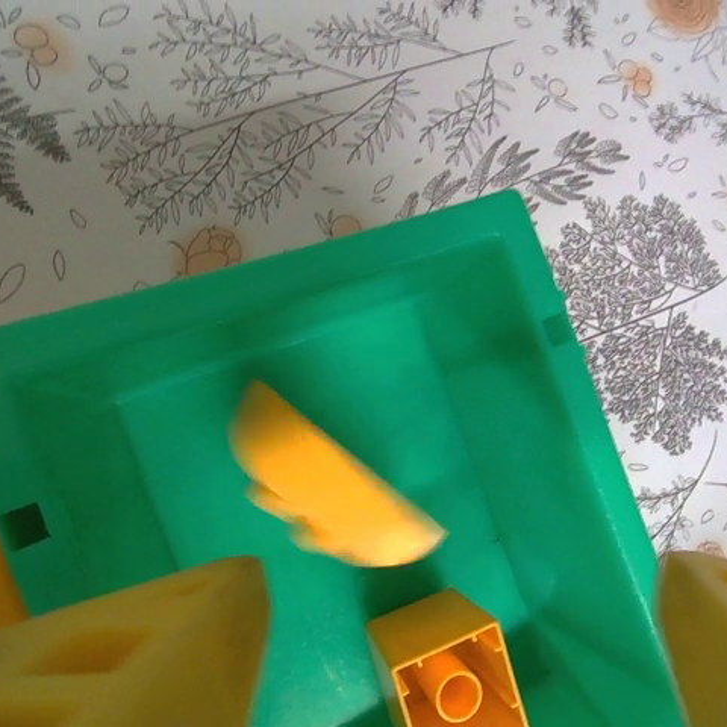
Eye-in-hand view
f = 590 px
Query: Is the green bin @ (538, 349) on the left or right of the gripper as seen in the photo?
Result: Right
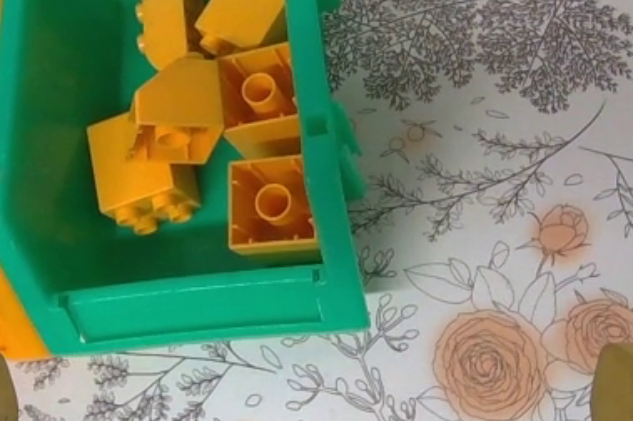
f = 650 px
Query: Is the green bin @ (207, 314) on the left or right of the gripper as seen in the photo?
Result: Left
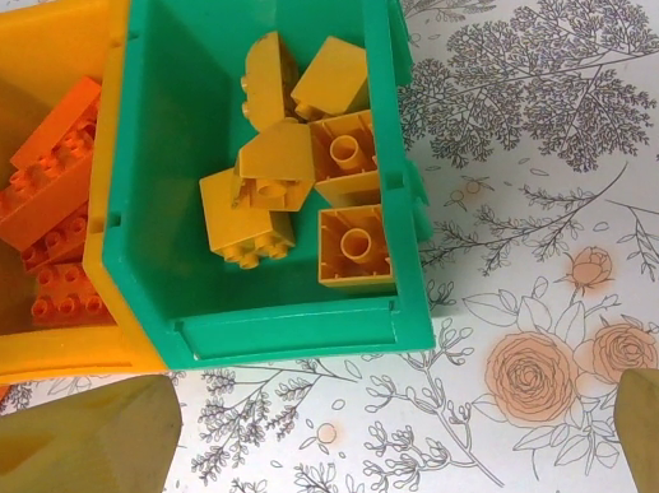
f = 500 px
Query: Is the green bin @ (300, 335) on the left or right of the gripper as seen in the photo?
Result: Left
